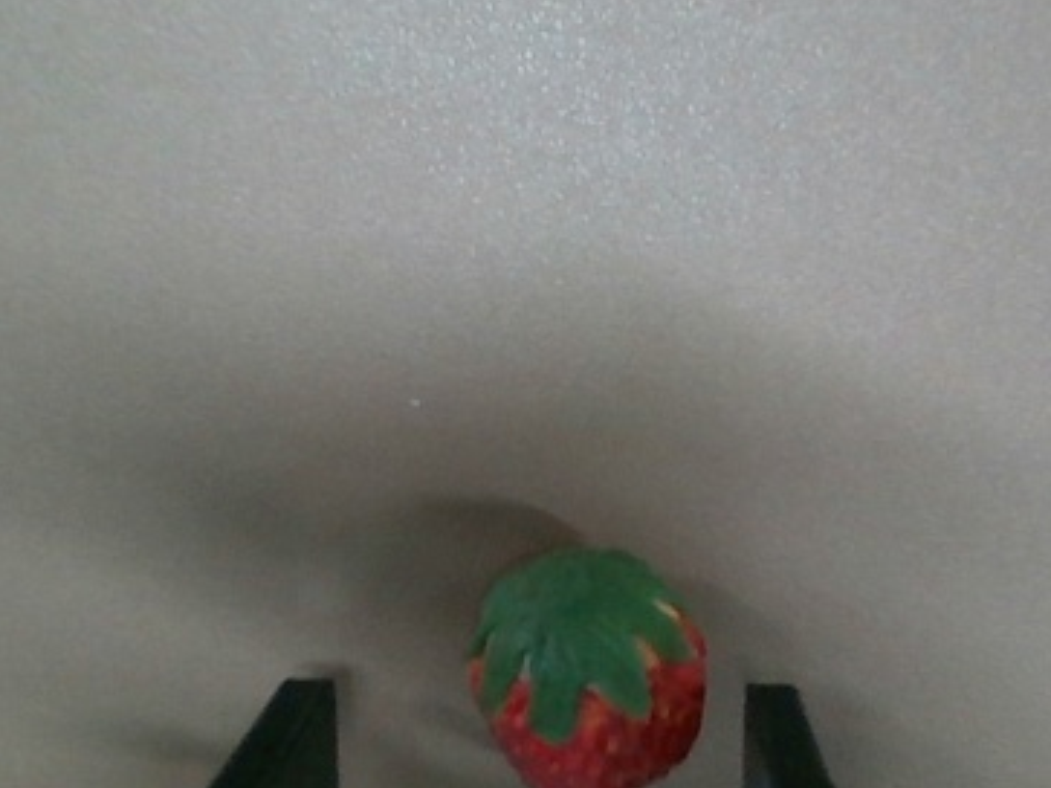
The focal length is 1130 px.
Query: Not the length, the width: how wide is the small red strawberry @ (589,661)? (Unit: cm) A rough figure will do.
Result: 3 cm
